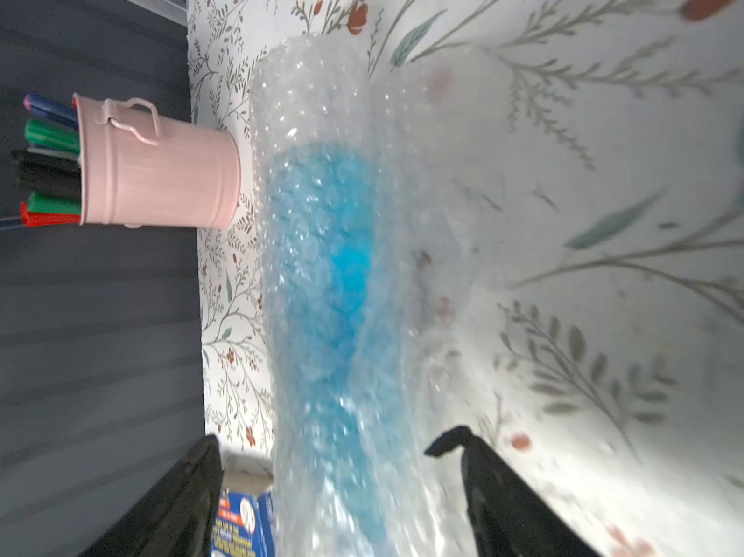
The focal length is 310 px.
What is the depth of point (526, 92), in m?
0.114
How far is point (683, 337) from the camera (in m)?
0.088
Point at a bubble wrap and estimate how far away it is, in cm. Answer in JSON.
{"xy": [363, 496], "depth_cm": 11.6}
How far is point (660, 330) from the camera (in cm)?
9.1
